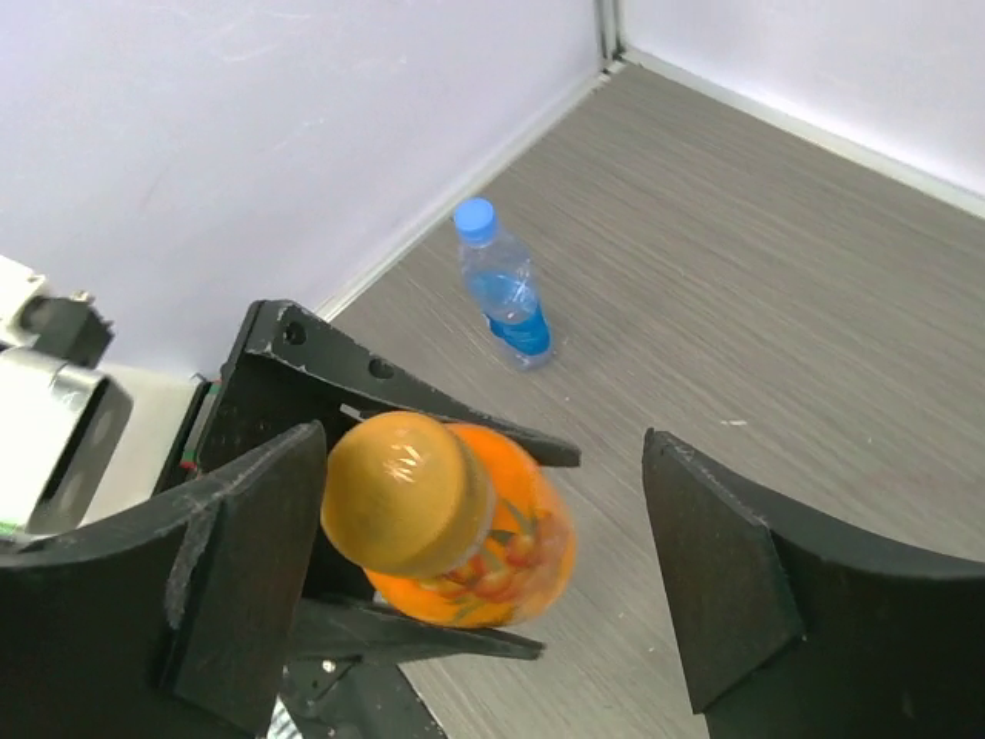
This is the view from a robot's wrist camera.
[request] What translation, in millimetres, carries the fingertip point onto the squat orange bottle? Express it along the camera axes: x right, y down, z forward.
[reply] (-7, 17, -11)
